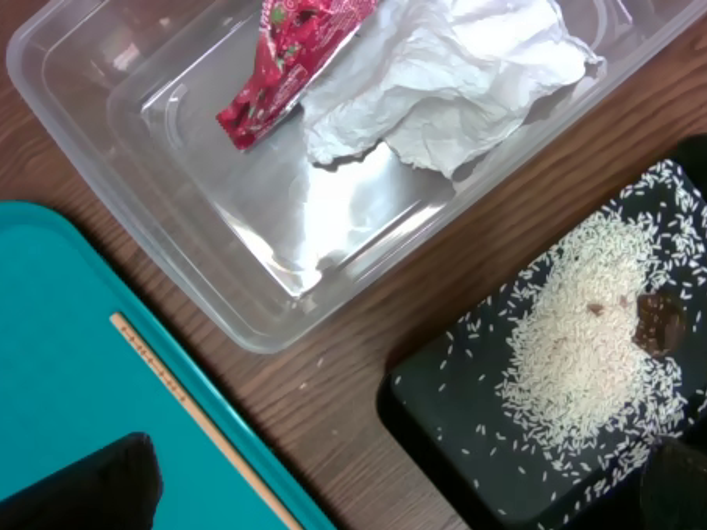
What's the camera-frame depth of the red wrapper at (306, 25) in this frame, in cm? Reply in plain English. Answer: The camera is 28.5 cm from the red wrapper at (306, 25).
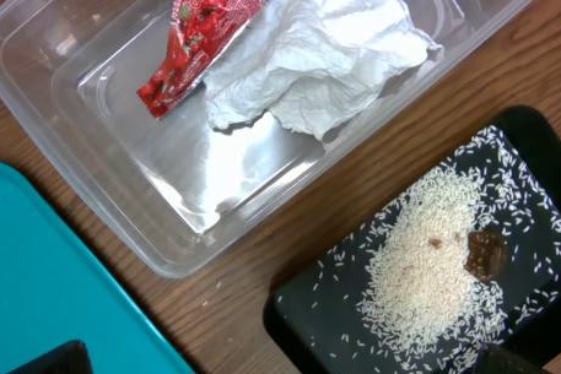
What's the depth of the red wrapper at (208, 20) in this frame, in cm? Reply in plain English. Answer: The camera is 28.5 cm from the red wrapper at (208, 20).
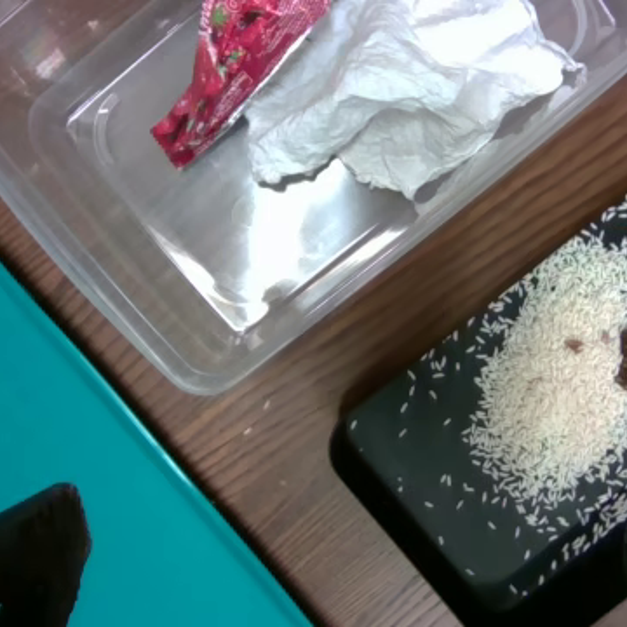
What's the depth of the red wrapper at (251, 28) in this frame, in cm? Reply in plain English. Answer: The camera is 28.5 cm from the red wrapper at (251, 28).
